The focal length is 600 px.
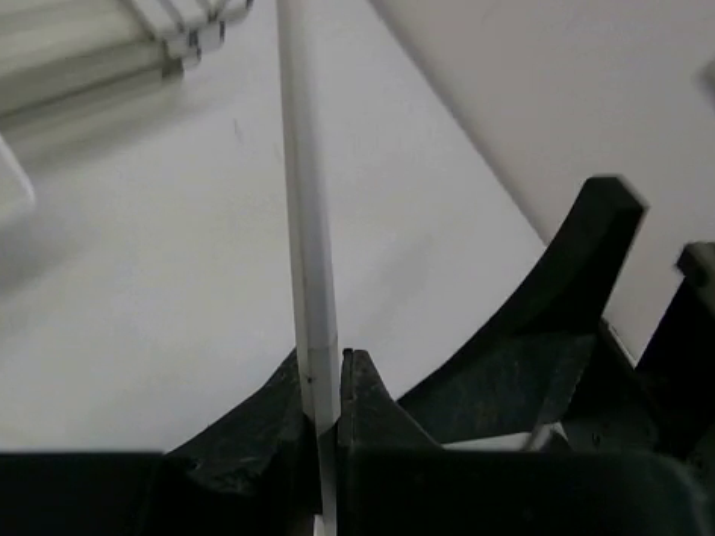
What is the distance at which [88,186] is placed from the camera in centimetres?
45.3

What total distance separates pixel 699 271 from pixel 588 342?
51 mm

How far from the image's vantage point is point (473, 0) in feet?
2.177

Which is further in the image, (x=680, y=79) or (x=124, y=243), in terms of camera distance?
(x=680, y=79)

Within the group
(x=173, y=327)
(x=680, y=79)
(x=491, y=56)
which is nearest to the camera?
(x=173, y=327)

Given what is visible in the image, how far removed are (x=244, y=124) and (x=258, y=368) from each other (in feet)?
0.773

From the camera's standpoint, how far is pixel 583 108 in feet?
2.105

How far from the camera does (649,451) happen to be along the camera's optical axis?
0.175 meters

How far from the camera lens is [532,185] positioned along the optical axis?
71.9 centimetres

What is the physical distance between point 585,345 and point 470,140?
57.5 cm

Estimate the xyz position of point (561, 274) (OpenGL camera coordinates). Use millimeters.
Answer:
(65, -2, -190)

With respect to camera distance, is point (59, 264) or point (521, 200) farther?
point (521, 200)

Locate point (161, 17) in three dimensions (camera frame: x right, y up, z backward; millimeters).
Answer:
(-179, 229, -549)

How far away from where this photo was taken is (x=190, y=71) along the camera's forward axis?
553 mm

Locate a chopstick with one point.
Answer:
[303,197]

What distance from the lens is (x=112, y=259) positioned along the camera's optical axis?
440mm

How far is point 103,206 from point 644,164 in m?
0.529

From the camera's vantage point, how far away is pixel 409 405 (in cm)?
21.1
